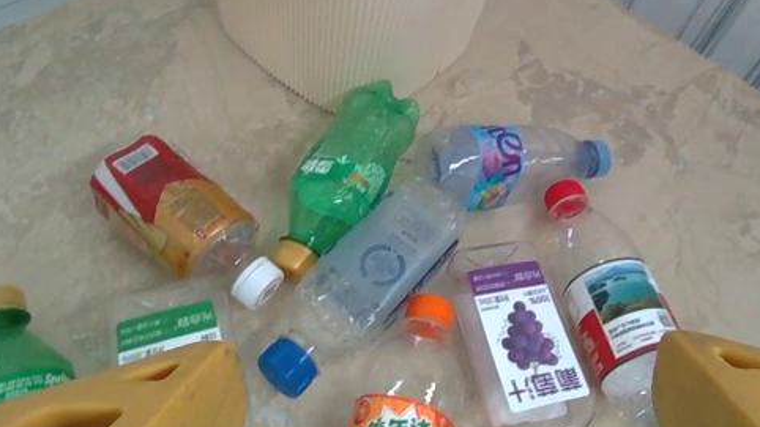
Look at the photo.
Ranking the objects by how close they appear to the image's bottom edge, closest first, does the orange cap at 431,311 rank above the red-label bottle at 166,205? Yes
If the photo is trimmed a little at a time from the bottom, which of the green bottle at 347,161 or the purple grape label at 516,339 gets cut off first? The purple grape label
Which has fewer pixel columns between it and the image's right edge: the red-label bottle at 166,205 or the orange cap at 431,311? The orange cap
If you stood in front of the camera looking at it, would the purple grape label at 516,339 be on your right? No
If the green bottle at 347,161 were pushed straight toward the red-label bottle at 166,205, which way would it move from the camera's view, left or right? Left
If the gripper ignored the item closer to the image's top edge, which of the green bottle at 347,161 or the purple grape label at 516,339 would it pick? The purple grape label
